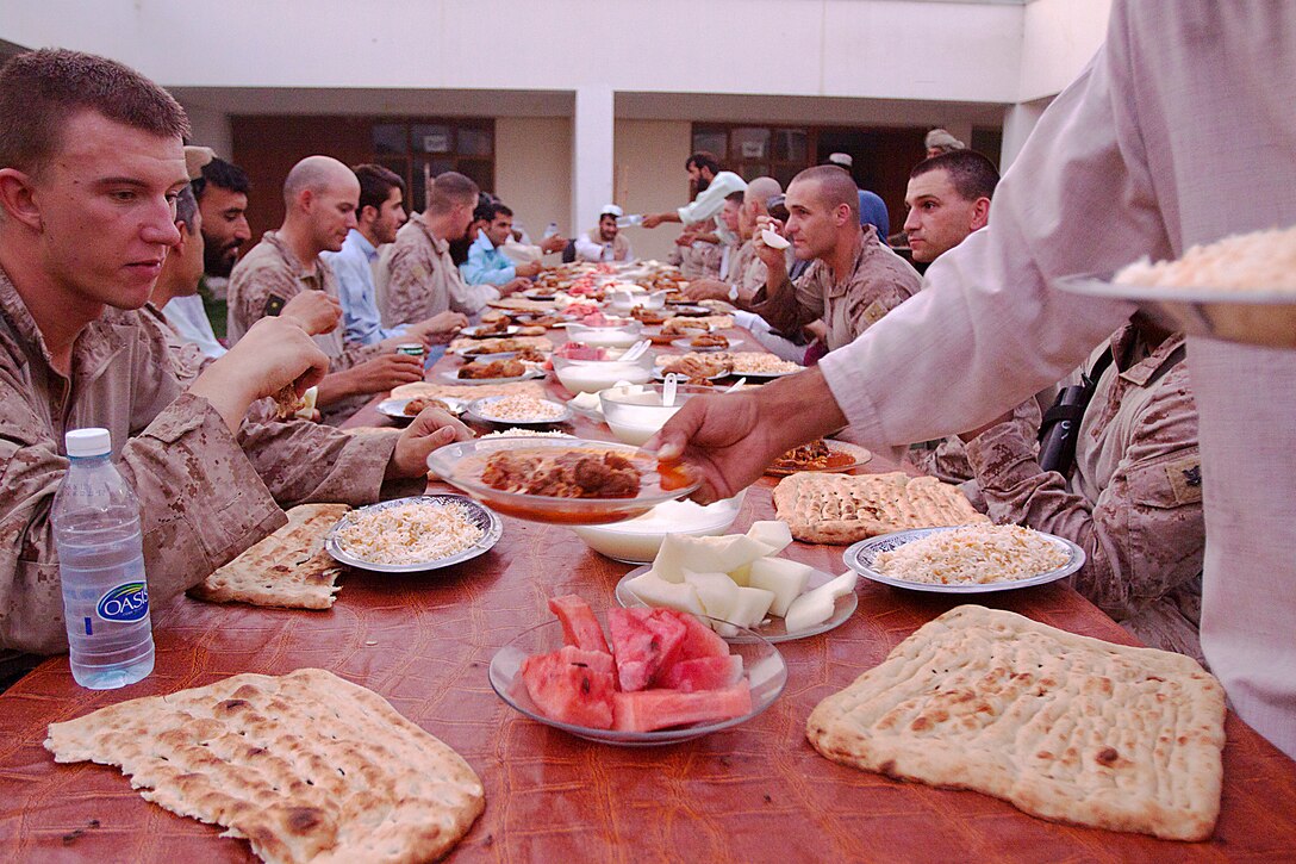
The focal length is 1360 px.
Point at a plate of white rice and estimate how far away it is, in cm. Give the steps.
Pixel: (965, 559)
Opposite edges: (845, 559), (1084, 557)
Span in pixels = sqrt((1084 - 845)**2 + (559 - 557)**2) = 239 px
Real span ~ 24.2 cm
Depth = focal length * real span / span in pixels = 1360 * 24.2 / 239 = 137.7 cm
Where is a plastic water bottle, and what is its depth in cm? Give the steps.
Pixel: (101, 567)
Opposite edges: (86, 429), (114, 687)
Span in pixels = sqrt((114 - 86)**2 + (687 - 429)**2) = 260 px
Real span ~ 21.7 cm
Depth = focal length * real span / span in pixels = 1360 * 21.7 / 260 = 113.5 cm
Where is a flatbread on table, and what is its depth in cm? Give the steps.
Pixel: (1040, 722)
Opposite edges: (826, 700), (1219, 754)
Span in pixels = sqrt((1219 - 826)**2 + (754 - 700)**2) = 397 px
Real span ~ 31.0 cm
Depth = focal length * real span / span in pixels = 1360 * 31.0 / 397 = 106.2 cm
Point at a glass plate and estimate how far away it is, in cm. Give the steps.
Pixel: (549, 640)
Opposite edges: (490, 682), (780, 691)
Span in pixels = sqrt((780 - 490)**2 + (691 - 682)**2) = 290 px
Real span ~ 23.1 cm
Depth = focal length * real span / span in pixels = 1360 * 23.1 / 290 = 108.3 cm
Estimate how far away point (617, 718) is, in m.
1.027
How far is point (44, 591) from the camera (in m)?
1.179
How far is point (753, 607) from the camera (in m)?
1.213
